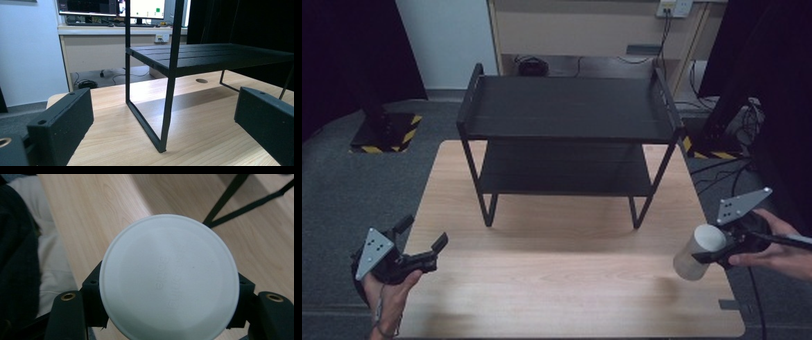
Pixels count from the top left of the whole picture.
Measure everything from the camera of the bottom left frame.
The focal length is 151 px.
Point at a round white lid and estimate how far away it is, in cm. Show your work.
Location: (169, 278)
Opposite edges: (100, 277), (238, 277)
Apparent size = 238 - 100 = 138 px
Real size ≈ 6.9 cm
Distance from the camera = focal length · real size / apparent size = 151 · 6.9 / 138 = 7.6 cm
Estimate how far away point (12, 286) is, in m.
0.322
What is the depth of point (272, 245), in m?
0.339
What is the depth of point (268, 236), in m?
0.344
